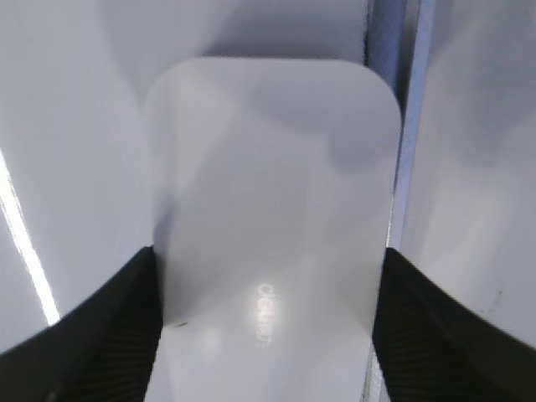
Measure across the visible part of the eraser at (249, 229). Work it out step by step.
Physical size ≈ 6.0 cm
Endpoints: (154, 229), (386, 229)
Size in the image = 386 − 154 = 232 px
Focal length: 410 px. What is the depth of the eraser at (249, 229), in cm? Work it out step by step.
Depth = focal length × physical size / size in the image = 410 × 6.0 / 232 = 10.6 cm
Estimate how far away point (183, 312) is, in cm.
11.5
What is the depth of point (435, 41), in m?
0.12
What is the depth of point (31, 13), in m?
0.11
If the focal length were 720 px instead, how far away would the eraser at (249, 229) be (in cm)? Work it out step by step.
Depth = focal length × physical size / size in the image = 720 × 6.0 / 232 = 18.6 cm
